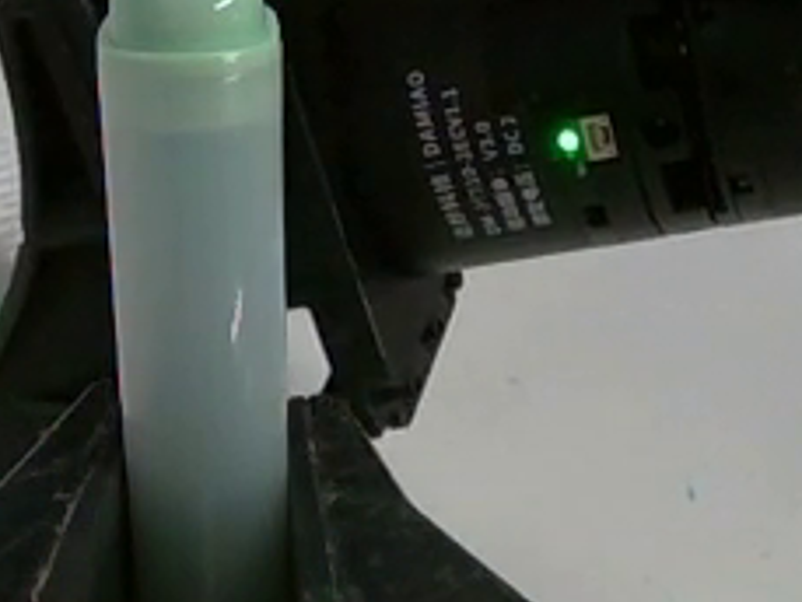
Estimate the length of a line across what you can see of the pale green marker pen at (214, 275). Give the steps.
True span ≈ 1.3 cm
Edge pixels: (113, 278), (281, 274)
Span in pixels = √((281 − 113)² + (278 − 274)²) = 168 px
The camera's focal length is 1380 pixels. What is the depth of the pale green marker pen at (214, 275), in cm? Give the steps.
Depth = focal length × true span ÷ span in pixels = 1380 × 1.3 ÷ 168 = 10.7 cm
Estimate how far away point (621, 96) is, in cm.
20.5
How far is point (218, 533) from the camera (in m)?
0.114
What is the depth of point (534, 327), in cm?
39.9
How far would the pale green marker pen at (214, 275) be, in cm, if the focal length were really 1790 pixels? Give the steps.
Depth = focal length × true span ÷ span in pixels = 1790 × 1.3 ÷ 168 = 13.9 cm
